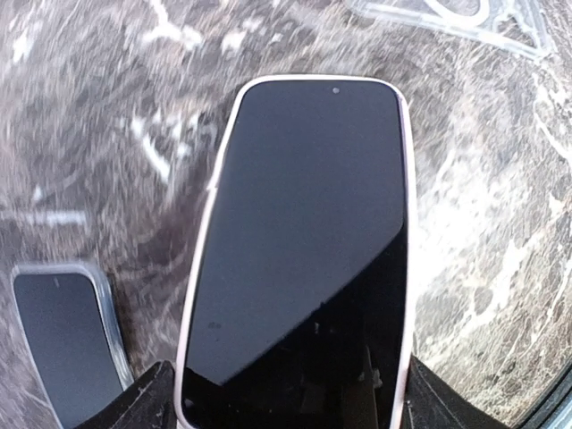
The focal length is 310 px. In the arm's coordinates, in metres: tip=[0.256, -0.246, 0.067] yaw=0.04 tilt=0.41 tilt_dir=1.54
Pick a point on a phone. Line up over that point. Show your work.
Phone: at (297, 326)
Where the gripper would land: (286, 377)
Error right in the image ~ 0.004 m
Error up in the image ~ 0.020 m
Image right, in the arm's axes = (cos(yaw), sin(yaw)) = (cos(0.04), sin(0.04)) = (0.999, 0.040)
Image up, in the arm's axes = (-sin(yaw), cos(yaw)) = (-0.040, 0.999)
Move = error right * image right + error up * image up = 0.004 * (0.999, 0.040) + 0.020 * (-0.040, 0.999) = (0.003, 0.020) m
Target = tip + move = (0.256, -0.246) + (0.003, 0.020) = (0.259, -0.226) m
Distance to move = sqrt(0.003**2 + 0.020**2) = 0.02022 m
Lined up to begin with (within 0.02 m)? 0.02022 >= 0.02, so no
